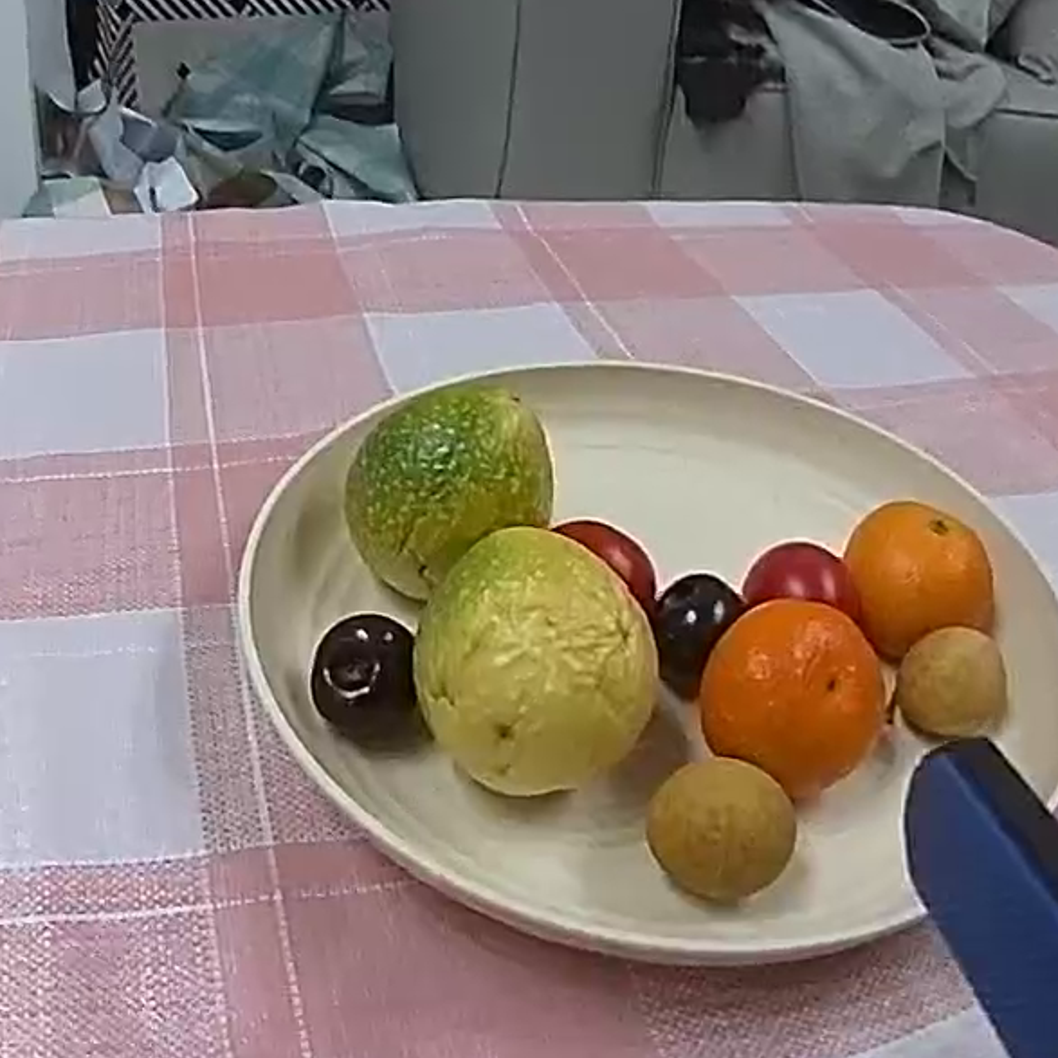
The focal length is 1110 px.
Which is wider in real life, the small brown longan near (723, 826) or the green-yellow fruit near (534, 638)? The green-yellow fruit.
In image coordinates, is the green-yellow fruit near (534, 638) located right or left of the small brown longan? Left.
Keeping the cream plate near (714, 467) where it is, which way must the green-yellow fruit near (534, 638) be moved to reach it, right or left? Right.
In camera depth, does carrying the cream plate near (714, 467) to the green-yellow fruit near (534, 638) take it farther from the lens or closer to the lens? Closer.
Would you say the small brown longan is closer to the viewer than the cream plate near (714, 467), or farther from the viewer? Closer.
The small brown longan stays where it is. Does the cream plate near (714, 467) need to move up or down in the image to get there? Down.
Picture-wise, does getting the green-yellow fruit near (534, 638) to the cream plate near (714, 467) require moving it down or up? Up.
